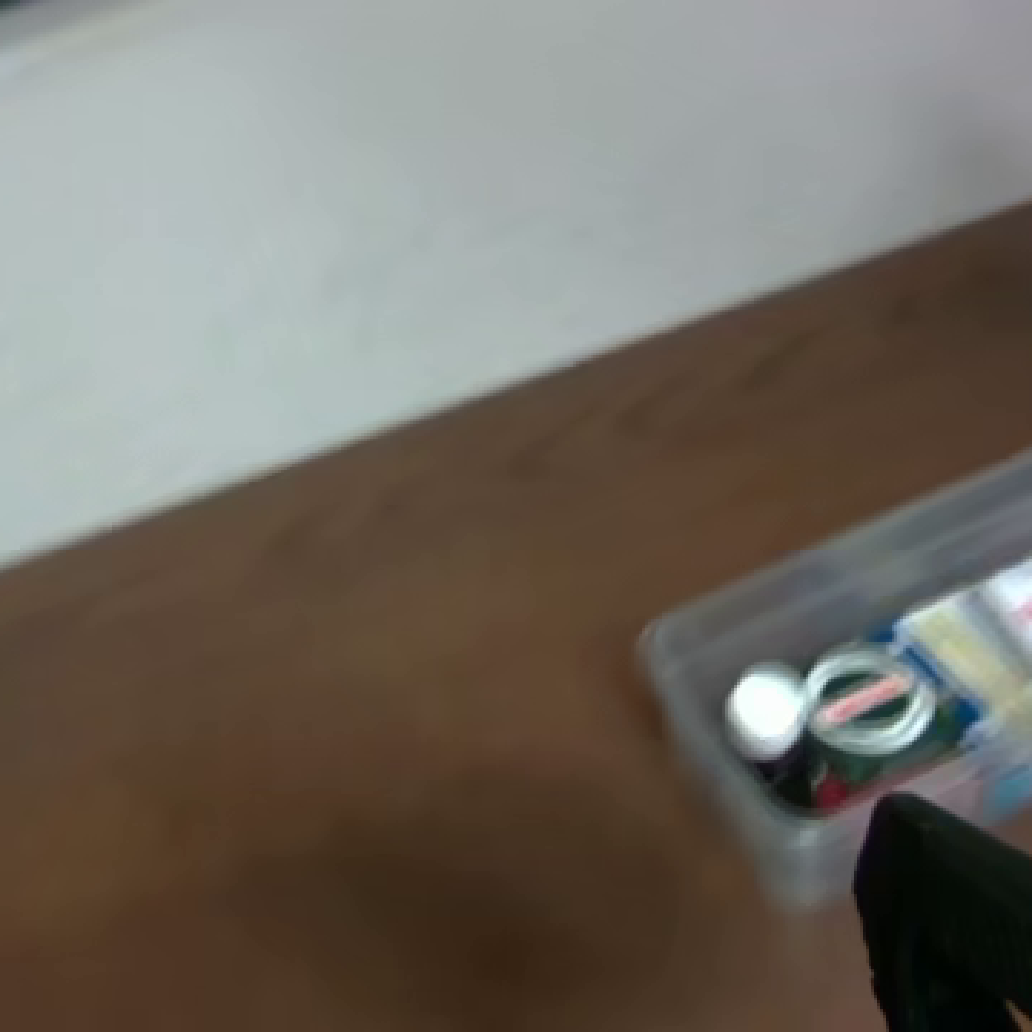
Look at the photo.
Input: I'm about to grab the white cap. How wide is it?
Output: 0.03 m.
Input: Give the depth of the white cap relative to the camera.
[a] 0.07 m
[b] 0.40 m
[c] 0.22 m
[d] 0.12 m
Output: b
